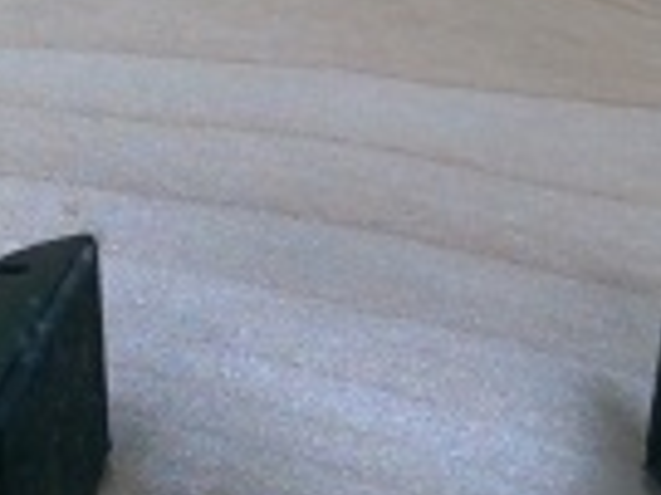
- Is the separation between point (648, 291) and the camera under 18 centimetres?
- Yes
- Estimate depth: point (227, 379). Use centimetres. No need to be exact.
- 11 centimetres
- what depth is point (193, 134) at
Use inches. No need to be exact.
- 5 inches
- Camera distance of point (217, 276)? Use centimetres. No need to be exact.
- 12 centimetres
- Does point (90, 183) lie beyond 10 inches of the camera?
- No
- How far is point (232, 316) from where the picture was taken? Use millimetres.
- 115 millimetres
